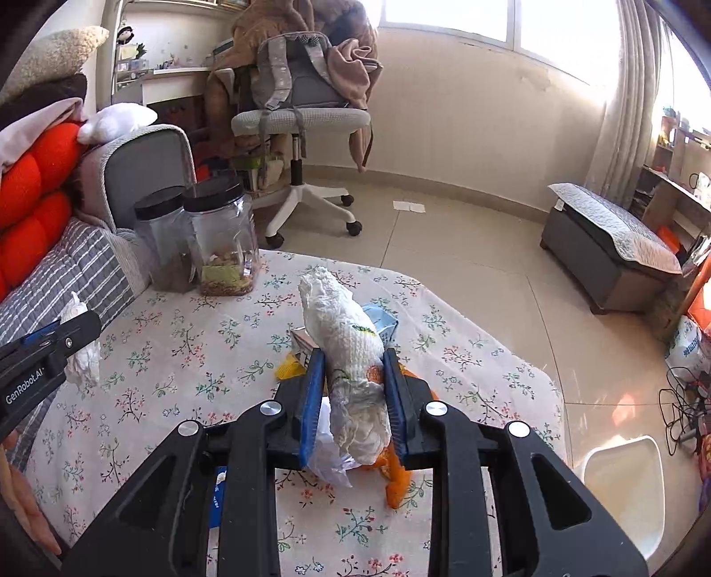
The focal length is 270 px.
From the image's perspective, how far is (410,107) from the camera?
131.5 centimetres

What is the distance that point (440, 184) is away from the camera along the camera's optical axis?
1.542 m

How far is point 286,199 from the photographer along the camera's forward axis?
3.447ft

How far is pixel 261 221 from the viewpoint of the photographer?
1151 mm

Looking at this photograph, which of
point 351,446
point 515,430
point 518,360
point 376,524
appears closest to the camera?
point 515,430

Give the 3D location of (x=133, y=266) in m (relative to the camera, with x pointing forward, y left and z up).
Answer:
(0.345, 0.372, 0.039)

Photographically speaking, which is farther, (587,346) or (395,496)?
(587,346)

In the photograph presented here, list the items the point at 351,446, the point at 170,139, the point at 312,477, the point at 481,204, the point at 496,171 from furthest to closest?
the point at 481,204 > the point at 496,171 > the point at 170,139 > the point at 312,477 > the point at 351,446

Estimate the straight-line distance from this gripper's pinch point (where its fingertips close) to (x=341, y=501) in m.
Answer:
0.161

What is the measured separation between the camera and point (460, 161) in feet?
4.726

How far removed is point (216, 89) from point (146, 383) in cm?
106.3

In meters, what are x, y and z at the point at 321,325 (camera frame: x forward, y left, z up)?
(0.112, 0.014, -0.014)

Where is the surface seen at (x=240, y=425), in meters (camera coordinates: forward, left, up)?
(0.065, 0.032, -0.038)

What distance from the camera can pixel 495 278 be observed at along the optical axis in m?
0.927

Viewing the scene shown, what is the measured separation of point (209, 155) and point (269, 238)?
2.544 feet

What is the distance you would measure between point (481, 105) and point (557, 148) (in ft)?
1.796

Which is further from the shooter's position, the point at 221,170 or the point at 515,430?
the point at 221,170

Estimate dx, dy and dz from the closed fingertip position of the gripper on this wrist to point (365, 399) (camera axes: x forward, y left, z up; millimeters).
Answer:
(-28, -3, -6)

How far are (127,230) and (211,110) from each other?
2.623 feet

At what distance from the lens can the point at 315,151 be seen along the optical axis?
5.331 ft

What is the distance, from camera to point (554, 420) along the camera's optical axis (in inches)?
9.15

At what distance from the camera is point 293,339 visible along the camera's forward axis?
0.904 ft

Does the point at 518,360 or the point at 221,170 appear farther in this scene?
the point at 221,170

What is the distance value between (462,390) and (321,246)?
0.827 meters

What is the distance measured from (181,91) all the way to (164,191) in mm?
776

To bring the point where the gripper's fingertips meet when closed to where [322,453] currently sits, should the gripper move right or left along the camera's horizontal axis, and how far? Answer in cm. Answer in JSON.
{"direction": "left", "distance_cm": 2.6}

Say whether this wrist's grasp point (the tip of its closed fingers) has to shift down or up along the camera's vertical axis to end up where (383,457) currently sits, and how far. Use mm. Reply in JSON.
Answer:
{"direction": "down", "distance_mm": 107}
